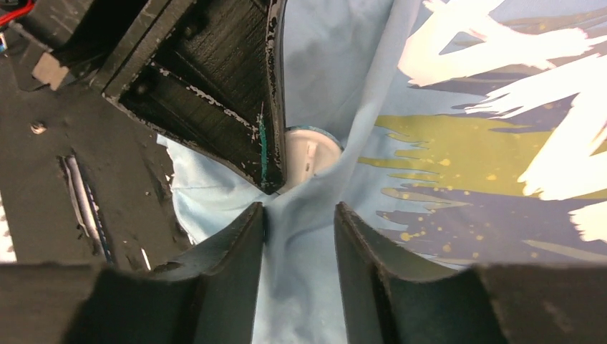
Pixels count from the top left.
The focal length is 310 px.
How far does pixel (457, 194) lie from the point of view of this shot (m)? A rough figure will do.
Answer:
~0.18m.
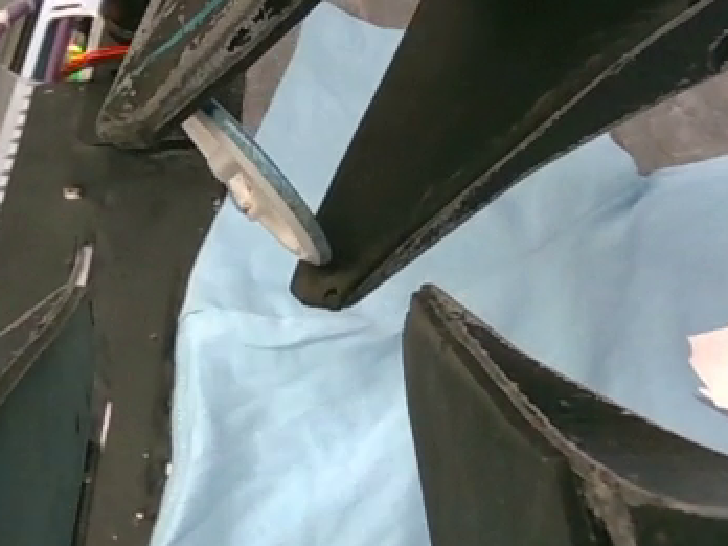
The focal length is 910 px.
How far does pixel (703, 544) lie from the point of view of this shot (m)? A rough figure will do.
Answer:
~0.05m.
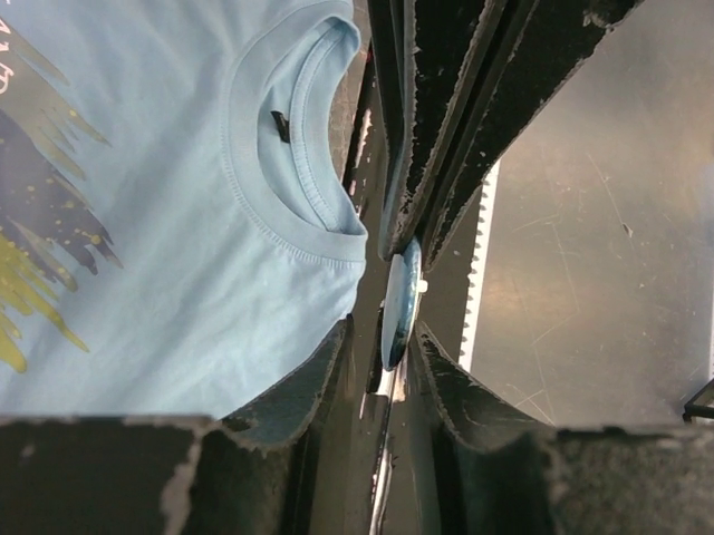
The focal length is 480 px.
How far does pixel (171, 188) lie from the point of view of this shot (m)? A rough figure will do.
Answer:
~0.29m.
